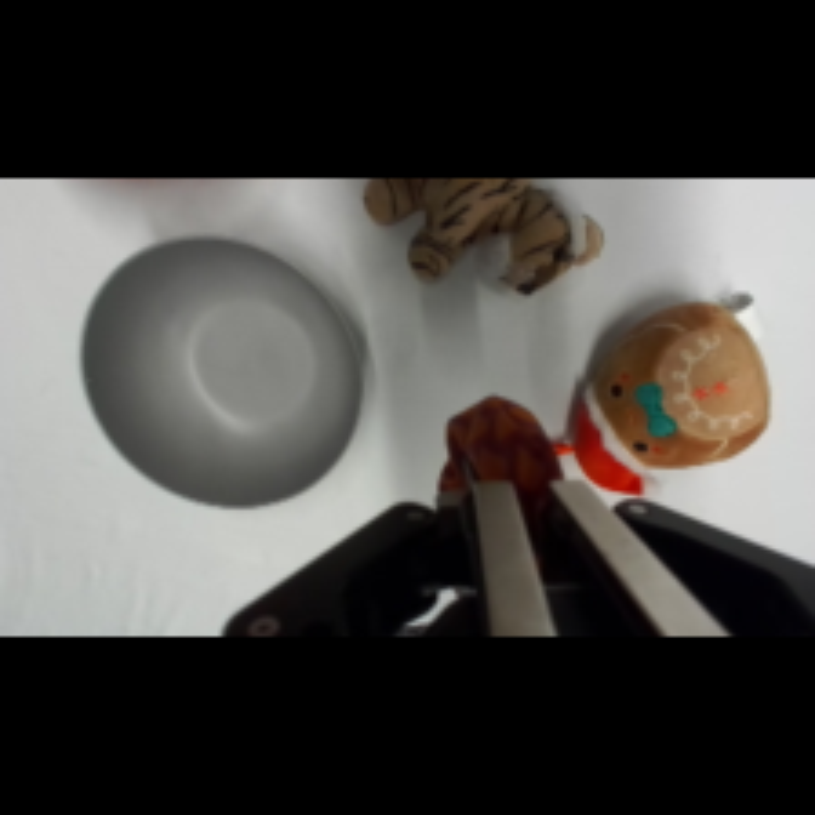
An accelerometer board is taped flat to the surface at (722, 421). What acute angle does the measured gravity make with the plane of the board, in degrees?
83
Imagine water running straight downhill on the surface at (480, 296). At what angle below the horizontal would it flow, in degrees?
0
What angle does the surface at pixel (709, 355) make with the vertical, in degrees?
65
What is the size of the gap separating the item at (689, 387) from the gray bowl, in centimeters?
15.6
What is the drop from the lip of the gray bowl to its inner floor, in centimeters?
5.6
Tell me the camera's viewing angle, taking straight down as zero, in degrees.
17
